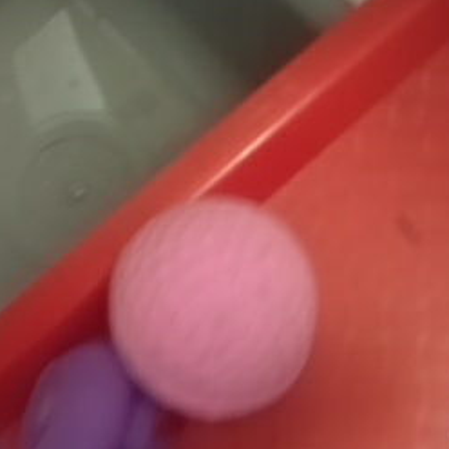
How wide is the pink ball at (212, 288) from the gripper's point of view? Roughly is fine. That'd be about 4 cm.
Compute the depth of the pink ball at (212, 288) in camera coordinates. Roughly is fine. Depth: 11 cm.
